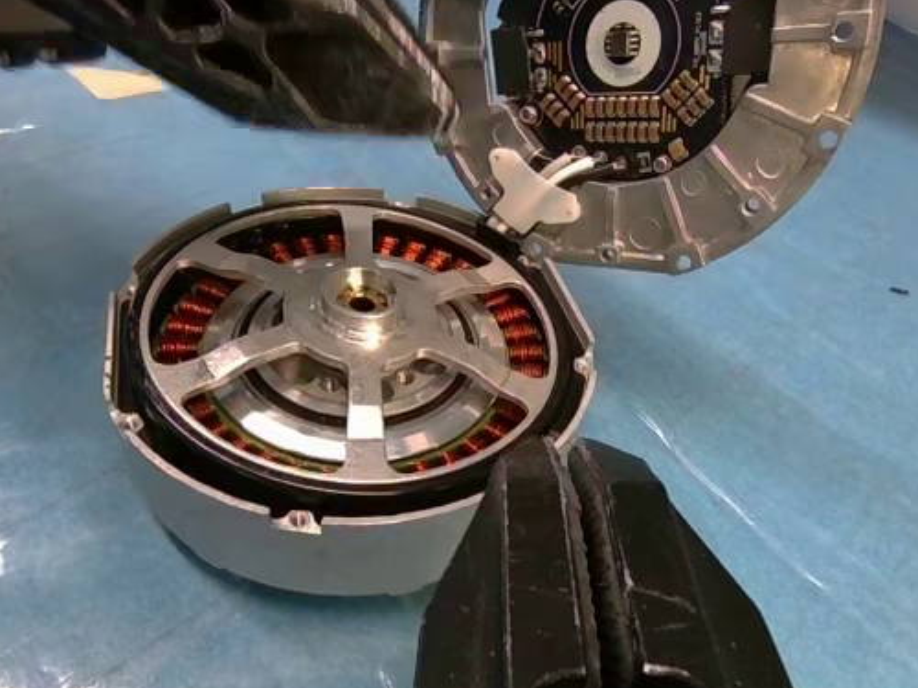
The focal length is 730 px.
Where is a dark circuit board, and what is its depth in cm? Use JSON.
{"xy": [608, 63], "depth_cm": 14.9}
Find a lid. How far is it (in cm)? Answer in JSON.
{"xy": [654, 99], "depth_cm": 14.7}
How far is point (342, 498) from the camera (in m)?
0.117
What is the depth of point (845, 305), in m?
0.250
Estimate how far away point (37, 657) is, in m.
0.125
